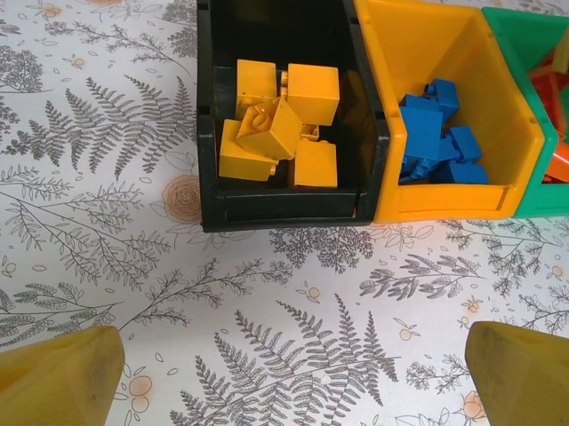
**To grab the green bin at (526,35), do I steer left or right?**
Right

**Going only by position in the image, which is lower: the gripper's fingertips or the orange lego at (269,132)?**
The gripper's fingertips

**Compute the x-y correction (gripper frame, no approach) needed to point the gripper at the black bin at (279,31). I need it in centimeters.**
Left 0.9 cm and up 8.3 cm

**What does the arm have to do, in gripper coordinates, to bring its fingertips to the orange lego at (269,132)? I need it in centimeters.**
Left 1.4 cm, up 2.1 cm and forward 15.5 cm

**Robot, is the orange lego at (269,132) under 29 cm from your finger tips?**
Yes

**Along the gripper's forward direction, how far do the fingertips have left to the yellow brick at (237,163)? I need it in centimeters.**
17.4 cm

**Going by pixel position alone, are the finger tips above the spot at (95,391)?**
Yes

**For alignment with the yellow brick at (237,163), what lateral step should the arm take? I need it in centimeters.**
Left 3.9 cm

